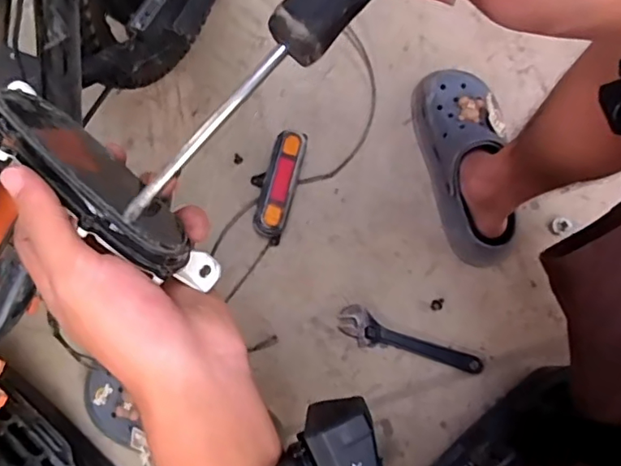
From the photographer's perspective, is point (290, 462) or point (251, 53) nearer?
point (290, 462)

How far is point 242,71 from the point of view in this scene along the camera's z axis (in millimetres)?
824

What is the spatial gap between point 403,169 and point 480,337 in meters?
0.254

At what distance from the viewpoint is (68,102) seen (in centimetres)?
43.5

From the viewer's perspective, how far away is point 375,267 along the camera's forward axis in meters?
0.772

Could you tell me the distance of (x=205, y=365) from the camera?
238mm

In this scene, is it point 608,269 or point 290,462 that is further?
point 608,269

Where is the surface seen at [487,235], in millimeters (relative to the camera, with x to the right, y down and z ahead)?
(230, 5, 744)

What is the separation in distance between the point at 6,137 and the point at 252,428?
0.571 ft

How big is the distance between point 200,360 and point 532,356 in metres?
0.619

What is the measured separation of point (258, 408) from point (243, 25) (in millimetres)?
729

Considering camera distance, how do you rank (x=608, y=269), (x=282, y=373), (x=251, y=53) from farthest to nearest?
1. (x=251, y=53)
2. (x=282, y=373)
3. (x=608, y=269)

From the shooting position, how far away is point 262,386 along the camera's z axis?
2.387 feet

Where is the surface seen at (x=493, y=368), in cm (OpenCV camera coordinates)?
(23.8, 17.9, 73.6)

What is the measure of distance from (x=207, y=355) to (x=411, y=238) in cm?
56.8

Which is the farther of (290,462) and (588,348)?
(588,348)

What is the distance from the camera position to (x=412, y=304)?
0.759 meters

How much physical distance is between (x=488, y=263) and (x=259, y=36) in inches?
18.82

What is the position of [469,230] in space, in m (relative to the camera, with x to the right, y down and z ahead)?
(0.206, -0.003, 0.740)

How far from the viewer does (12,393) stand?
62.6 centimetres

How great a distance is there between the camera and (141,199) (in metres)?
0.231

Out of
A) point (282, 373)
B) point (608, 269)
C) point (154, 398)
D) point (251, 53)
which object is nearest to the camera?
point (154, 398)

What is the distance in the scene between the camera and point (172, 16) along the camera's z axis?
578 millimetres
